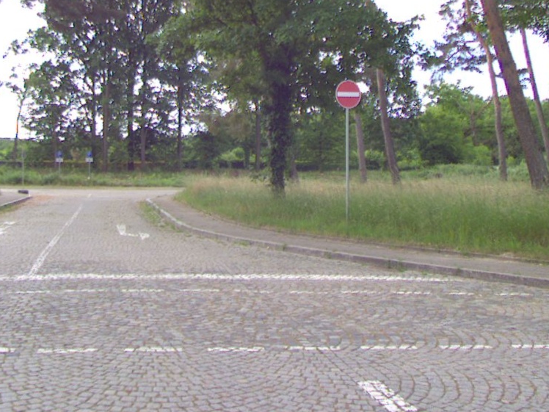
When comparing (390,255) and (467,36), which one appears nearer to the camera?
(390,255)

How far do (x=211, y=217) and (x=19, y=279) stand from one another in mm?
11928

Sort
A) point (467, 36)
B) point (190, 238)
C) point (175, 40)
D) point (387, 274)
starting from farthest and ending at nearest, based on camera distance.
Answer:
point (467, 36), point (175, 40), point (190, 238), point (387, 274)

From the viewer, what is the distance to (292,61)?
68.2 ft

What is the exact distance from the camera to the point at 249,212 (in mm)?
19703

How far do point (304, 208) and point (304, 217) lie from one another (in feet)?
2.27

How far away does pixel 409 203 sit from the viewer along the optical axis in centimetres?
1484

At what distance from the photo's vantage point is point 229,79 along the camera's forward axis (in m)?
22.5

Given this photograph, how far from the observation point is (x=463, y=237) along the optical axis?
1367cm

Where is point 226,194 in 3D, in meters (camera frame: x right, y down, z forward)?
(-1.64, -0.39, 24.40)

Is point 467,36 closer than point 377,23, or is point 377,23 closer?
point 377,23

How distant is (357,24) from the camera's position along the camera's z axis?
65.5ft

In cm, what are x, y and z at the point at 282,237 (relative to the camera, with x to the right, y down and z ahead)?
(14, 65, 1591)

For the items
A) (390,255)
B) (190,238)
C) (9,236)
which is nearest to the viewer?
(390,255)

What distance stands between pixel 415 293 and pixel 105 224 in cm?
1151

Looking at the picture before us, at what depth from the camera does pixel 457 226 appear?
1414cm

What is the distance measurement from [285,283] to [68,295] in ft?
9.91

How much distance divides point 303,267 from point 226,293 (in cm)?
305

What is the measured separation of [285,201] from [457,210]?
220 inches

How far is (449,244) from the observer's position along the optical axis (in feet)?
45.0

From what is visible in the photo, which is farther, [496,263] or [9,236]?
[9,236]

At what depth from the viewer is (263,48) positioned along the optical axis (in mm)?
19877

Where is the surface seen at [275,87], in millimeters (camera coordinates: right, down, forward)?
(-11, -3297, 20952)
